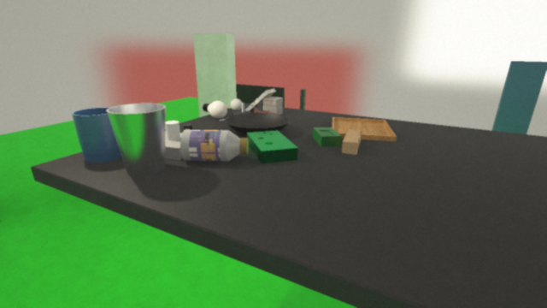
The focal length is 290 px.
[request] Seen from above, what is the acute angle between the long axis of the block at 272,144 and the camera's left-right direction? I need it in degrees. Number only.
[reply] 73
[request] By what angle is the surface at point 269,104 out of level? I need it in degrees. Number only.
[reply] 90
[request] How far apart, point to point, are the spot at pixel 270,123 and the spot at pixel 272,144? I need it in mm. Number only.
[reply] 215
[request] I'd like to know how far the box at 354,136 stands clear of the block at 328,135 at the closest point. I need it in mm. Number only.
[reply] 8
